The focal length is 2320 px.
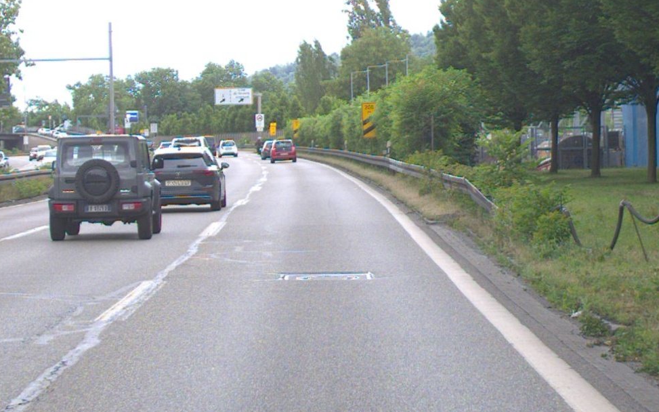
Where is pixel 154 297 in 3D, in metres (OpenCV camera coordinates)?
(-1.78, 0.93, 23.50)

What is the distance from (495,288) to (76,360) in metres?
8.90

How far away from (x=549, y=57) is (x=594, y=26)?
3.64 m

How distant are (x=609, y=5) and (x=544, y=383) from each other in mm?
50775

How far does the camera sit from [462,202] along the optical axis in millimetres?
44737

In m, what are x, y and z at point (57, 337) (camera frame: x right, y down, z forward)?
(-2.21, 1.06, 18.84)

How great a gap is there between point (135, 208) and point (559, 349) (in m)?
19.0

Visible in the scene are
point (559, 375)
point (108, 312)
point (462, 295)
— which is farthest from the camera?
point (462, 295)

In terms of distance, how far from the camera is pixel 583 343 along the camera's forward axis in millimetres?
18213

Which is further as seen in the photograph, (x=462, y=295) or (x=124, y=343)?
(x=462, y=295)

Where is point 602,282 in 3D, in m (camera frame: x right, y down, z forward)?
(2.81, 0.78, 23.91)

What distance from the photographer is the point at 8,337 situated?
18723 mm

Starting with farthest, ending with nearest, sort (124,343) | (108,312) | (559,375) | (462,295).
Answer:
(462,295), (108,312), (124,343), (559,375)

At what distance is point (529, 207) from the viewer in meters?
32.9

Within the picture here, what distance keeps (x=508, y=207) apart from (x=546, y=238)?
6790mm

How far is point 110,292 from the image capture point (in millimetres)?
24674

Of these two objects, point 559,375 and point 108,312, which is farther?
point 108,312

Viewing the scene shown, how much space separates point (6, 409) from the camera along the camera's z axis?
44.2ft

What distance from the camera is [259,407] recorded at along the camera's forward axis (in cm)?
1359

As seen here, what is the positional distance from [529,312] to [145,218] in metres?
15.9

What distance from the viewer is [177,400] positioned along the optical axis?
46.1ft

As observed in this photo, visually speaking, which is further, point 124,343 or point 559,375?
point 124,343

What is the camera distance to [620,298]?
21834mm
